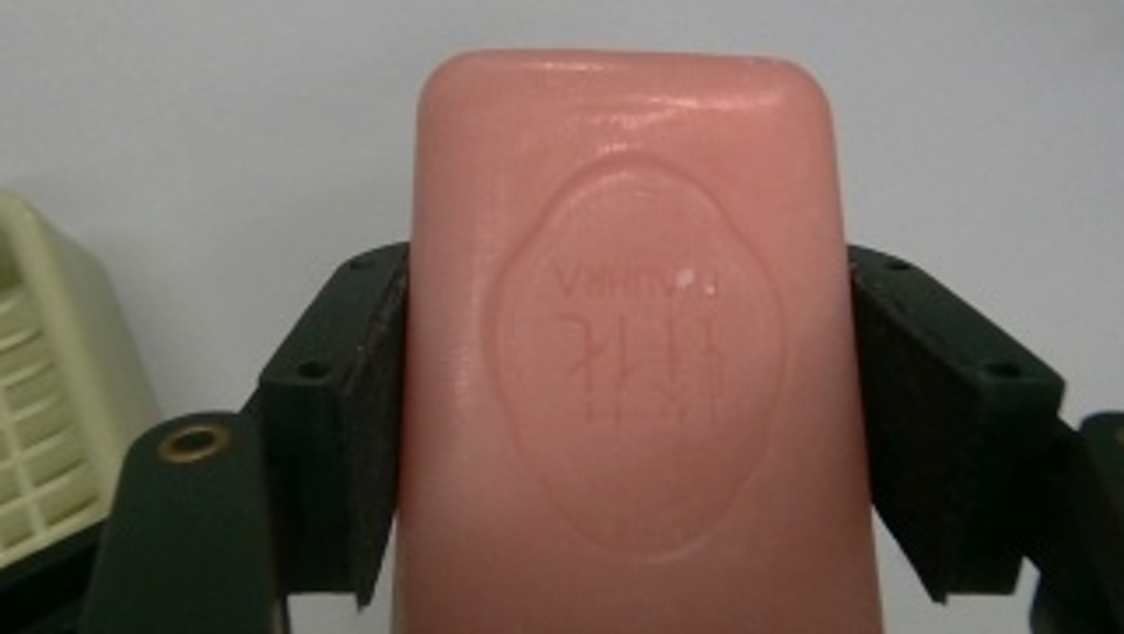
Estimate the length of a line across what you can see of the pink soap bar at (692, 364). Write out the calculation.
Real size ≈ 4.4 cm
Edges: (407, 364), (852, 364)
Apparent size = 852 − 407 = 445 px
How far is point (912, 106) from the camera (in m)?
0.248
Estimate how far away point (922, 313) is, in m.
0.074
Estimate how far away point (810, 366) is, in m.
0.074
